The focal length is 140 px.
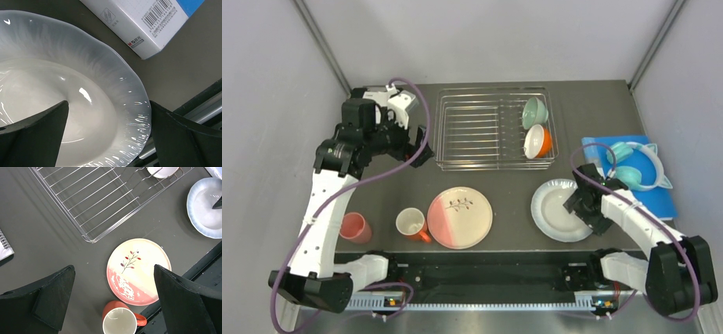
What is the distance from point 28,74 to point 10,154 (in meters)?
0.09

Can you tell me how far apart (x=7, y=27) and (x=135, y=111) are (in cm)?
11.6

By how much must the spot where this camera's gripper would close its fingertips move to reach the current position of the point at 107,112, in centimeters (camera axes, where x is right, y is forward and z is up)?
(0.0, -0.6, -0.9)

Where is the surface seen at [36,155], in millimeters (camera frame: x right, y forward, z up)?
(-46, 84, -44)

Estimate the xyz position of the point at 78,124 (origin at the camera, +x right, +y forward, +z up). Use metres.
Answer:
(-0.039, 0.165, -0.049)

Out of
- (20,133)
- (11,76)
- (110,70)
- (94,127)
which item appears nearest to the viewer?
(20,133)

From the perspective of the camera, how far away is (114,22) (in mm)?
111

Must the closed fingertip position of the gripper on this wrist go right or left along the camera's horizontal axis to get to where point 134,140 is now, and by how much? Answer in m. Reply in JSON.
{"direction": "right", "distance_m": 0.028}

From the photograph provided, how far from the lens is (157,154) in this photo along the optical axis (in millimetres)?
117

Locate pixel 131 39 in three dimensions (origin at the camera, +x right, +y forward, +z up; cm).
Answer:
(1.8, 11.8, 3.9)

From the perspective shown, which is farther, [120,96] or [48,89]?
[48,89]

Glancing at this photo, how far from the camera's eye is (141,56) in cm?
13.1

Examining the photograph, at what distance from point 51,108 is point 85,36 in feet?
0.22

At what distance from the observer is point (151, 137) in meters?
0.20

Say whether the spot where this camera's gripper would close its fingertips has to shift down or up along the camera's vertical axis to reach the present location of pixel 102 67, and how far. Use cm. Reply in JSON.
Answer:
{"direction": "up", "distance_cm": 3.3}

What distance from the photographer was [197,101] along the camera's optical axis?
186 mm

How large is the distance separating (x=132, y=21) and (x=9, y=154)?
4.41 inches

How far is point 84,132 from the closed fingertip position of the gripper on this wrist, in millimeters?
53

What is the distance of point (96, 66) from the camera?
107mm

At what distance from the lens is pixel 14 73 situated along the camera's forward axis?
12.9cm

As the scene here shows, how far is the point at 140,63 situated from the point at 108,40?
41mm

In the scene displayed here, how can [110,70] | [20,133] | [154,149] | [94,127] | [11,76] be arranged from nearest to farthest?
[20,133], [110,70], [11,76], [94,127], [154,149]

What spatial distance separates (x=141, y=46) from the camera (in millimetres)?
120

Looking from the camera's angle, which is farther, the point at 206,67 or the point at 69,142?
the point at 69,142

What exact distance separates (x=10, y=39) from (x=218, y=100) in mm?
234

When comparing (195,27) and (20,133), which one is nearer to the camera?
(20,133)

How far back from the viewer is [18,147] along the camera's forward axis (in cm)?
6.7
